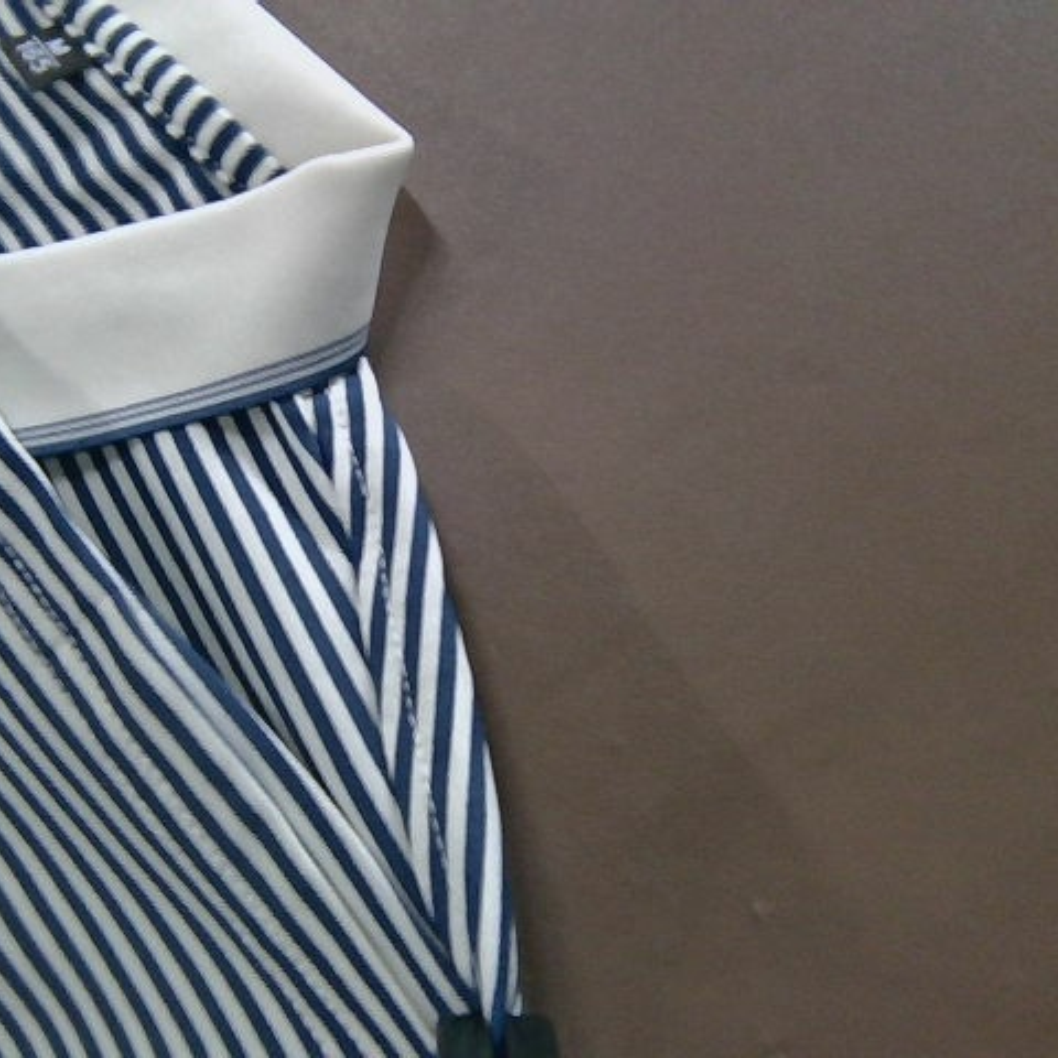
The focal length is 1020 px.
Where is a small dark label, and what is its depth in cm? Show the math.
Pixel: (45, 56)
Endpoints: (16, 67), (71, 39)
Size in pixels = √((71 − 16)² + (67 − 39)²) = 62 px
Real size ≈ 1.3 cm
Distance from the camera = focal length × real size / size in pixels = 1020 × 1.3 / 62 = 21.4 cm
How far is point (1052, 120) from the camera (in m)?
0.188
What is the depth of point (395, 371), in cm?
20.1
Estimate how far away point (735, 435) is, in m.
0.190
